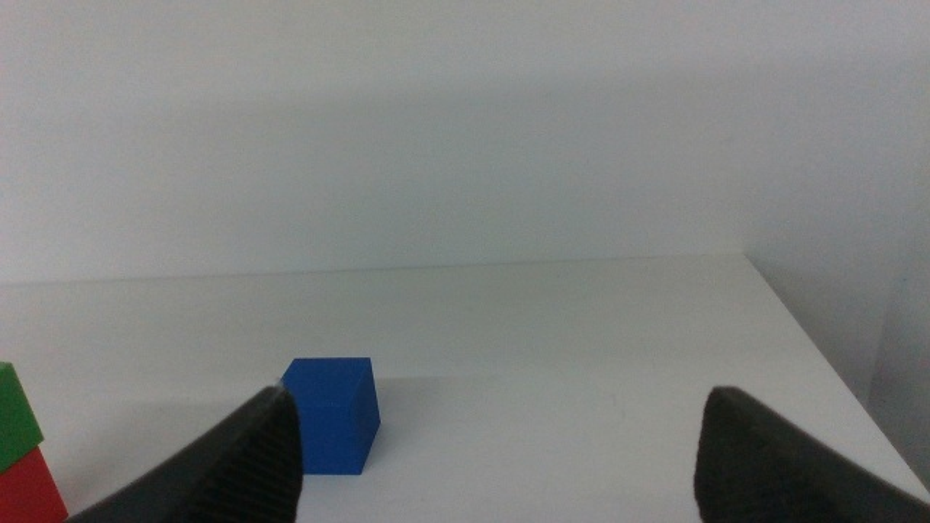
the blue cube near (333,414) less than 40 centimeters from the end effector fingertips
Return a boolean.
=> True
